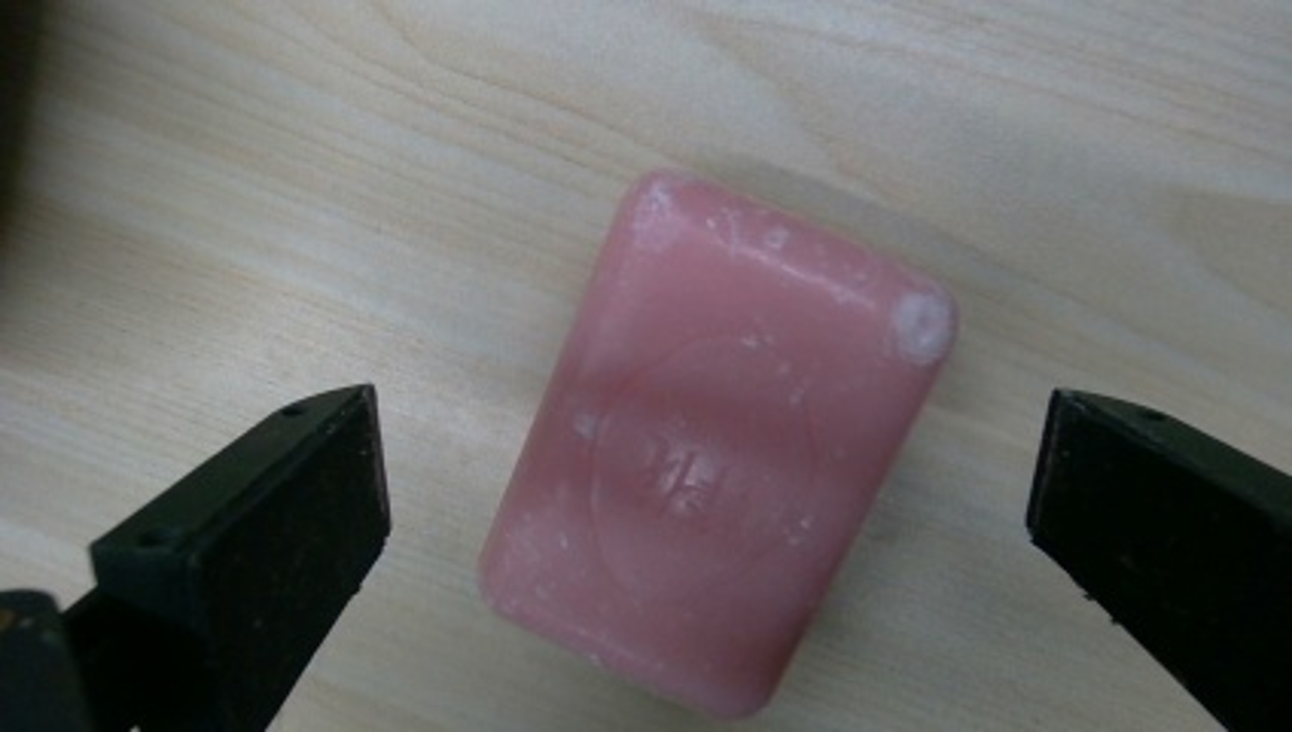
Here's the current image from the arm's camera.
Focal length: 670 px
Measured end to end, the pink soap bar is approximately 7.4 cm.
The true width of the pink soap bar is 5.1 cm.
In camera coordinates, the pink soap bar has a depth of 9.4 cm.
